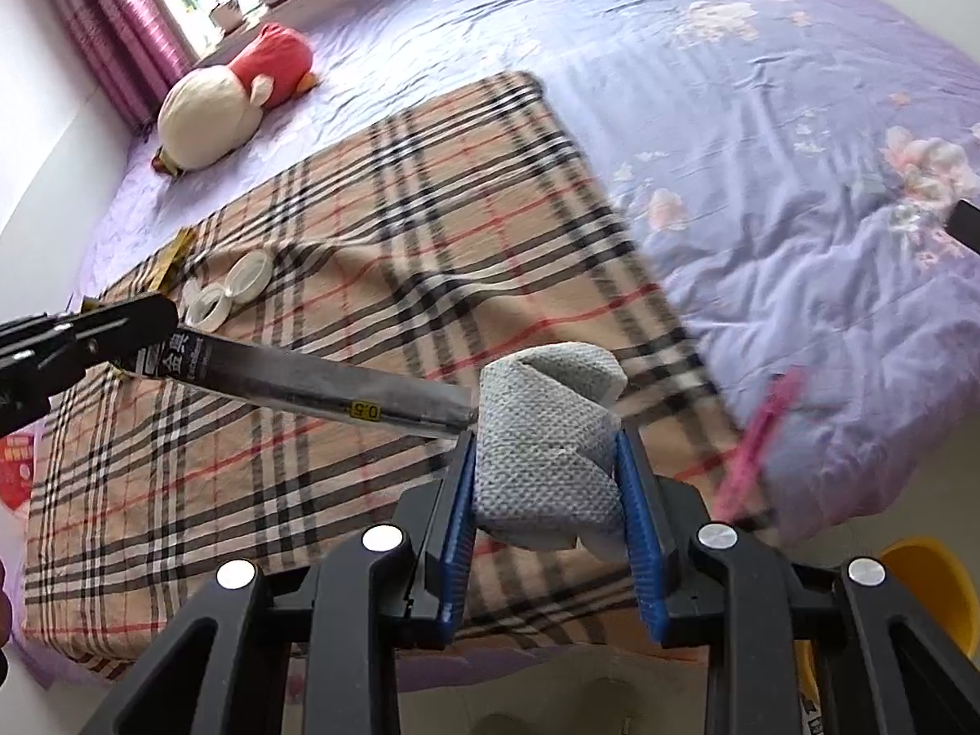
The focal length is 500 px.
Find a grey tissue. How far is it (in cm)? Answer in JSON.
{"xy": [544, 458], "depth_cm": 10.3}
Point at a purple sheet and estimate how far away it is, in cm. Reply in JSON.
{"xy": [784, 142], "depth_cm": 64.3}
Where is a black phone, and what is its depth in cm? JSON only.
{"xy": [970, 227], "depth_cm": 47.8}
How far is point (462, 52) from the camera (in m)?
1.04
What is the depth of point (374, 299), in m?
0.27
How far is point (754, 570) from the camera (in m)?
0.07
